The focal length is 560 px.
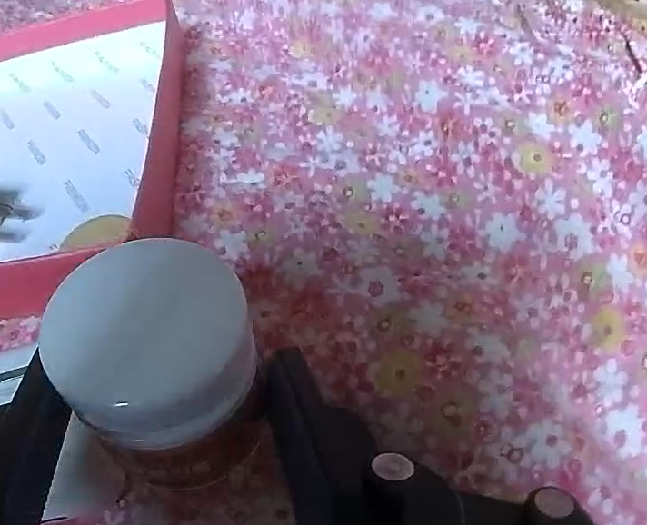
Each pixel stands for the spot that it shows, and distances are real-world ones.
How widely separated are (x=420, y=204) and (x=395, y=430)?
0.082 meters

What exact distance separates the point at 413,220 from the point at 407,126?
0.156 ft

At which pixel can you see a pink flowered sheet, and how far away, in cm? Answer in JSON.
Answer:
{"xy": [491, 172], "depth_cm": 18.7}

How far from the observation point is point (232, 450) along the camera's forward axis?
116 mm

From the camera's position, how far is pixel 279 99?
23.9cm

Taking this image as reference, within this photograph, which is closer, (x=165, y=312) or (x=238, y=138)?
(x=165, y=312)

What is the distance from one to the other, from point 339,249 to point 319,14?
0.136m

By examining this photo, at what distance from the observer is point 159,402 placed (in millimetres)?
87

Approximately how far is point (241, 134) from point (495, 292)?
0.399 feet

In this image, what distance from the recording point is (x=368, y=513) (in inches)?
3.05

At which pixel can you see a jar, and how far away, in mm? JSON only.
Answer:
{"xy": [150, 335], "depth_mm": 95}

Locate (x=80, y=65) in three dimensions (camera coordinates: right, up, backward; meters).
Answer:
(-0.129, 0.108, -0.270)

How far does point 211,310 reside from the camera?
0.099 m

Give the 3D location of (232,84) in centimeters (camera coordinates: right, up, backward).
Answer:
(-4.1, 8.4, -25.1)

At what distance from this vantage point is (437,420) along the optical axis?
0.137 metres

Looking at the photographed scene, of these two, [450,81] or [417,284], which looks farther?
[450,81]

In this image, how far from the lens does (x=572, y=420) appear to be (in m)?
0.135

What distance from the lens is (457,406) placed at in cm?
13.8

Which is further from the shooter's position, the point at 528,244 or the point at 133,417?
the point at 528,244
